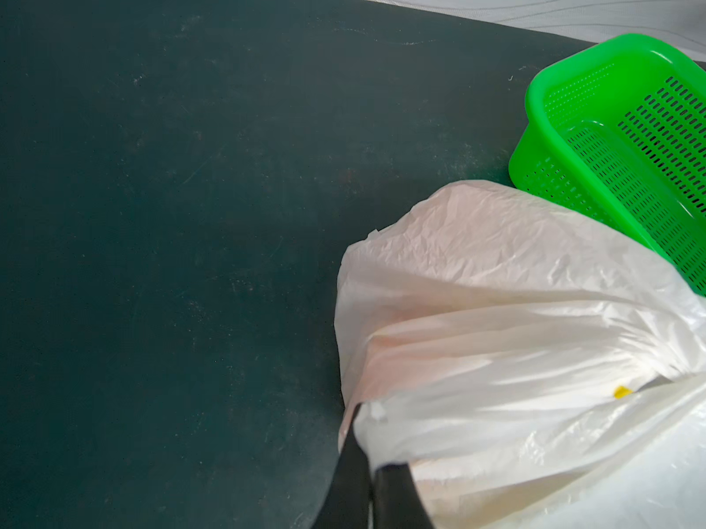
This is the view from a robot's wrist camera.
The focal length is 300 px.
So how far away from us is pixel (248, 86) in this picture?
approximately 0.343 m
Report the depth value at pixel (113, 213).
approximately 0.278 m
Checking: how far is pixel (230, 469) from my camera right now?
approximately 0.230 m
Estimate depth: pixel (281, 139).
approximately 0.326 m
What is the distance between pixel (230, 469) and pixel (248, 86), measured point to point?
approximately 0.354 m
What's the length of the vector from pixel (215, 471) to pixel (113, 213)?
approximately 0.224 m
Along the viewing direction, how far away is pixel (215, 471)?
approximately 0.228 m
